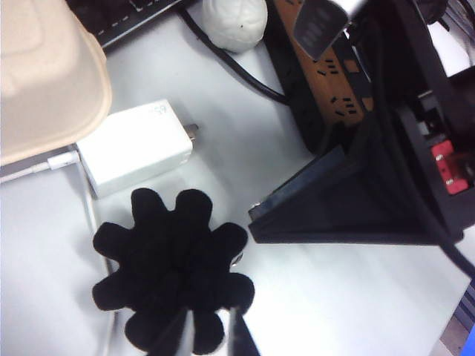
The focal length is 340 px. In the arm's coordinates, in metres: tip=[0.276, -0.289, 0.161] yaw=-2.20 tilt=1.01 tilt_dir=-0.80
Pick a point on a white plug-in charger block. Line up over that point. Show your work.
White plug-in charger block: pixel (141, 142)
Going straight down, the gripper lands at: (169, 336)
Gap right in the picture ≈ -0.034 m
Gap up in the picture ≈ 0.111 m
Picture right, in the arm's axes = (cos(yaw), sin(yaw)) = (cos(-2.20), sin(-2.20)) = (-0.589, -0.808)
Picture up, in the arm's axes = (-sin(yaw), cos(yaw)) = (0.808, -0.589)
Move = gap right × picture right + gap up × picture up = -0.034 × (-0.589, -0.808) + 0.111 × (0.808, -0.589) = (0.110, -0.038) m
New position = tip + move = (0.276, -0.289) + (0.110, -0.038) = (0.386, -0.327) m
Length of the move = √(0.110² + (-0.038)²) = 0.116 m
Already lined up (within 0.02 m)? 0.116 ≥ 0.02, so no
